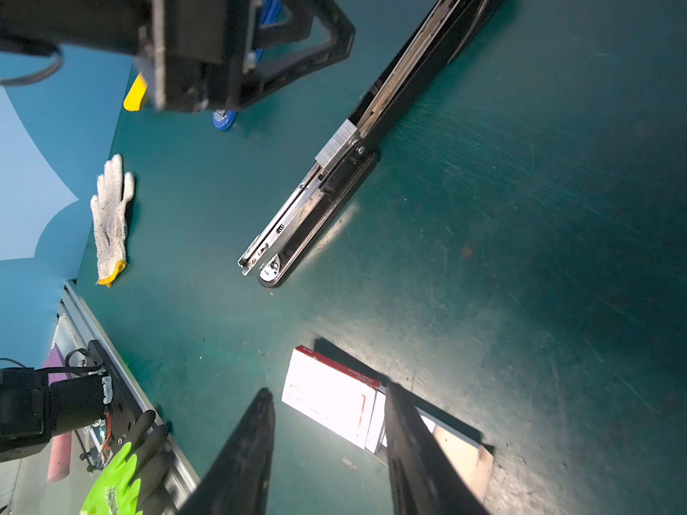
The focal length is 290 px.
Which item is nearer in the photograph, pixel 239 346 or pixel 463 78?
pixel 463 78

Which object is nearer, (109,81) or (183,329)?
(183,329)

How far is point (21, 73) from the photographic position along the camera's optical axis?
1.407 ft

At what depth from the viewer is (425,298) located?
200 mm

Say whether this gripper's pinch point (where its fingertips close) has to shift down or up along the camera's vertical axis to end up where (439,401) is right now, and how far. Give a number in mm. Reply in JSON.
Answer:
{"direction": "down", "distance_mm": 40}

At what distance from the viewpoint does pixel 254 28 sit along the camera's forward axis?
0.333 ft

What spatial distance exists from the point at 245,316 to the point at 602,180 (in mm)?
282

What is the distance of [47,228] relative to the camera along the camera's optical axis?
0.524 meters

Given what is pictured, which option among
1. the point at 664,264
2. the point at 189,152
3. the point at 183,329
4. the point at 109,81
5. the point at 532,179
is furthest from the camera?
the point at 109,81

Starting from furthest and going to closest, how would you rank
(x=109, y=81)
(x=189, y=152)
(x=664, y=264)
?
(x=109, y=81), (x=189, y=152), (x=664, y=264)

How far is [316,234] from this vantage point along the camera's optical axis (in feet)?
0.810

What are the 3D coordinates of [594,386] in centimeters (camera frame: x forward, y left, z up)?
(15.6, -12.3, -5.9)

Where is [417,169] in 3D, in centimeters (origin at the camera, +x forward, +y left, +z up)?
(20.9, -5.2, 6.0)

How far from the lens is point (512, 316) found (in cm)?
17.5

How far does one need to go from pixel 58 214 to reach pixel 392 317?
0.689 m

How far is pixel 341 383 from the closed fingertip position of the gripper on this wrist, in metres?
0.119

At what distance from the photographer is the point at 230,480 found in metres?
0.062

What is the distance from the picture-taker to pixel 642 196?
151mm

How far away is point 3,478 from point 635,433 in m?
1.001

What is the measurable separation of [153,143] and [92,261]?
263mm

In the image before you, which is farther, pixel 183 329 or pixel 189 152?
pixel 189 152

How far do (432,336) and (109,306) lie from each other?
516 millimetres

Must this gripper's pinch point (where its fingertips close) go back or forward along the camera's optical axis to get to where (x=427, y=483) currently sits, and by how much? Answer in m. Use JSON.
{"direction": "back", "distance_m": 0.034}

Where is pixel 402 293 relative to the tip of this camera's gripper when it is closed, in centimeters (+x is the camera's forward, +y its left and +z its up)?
(11.1, -4.9, 2.1)

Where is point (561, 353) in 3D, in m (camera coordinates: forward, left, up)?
(0.163, -0.113, -0.046)

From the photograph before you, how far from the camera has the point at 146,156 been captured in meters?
0.440

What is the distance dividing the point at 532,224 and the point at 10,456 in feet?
1.789
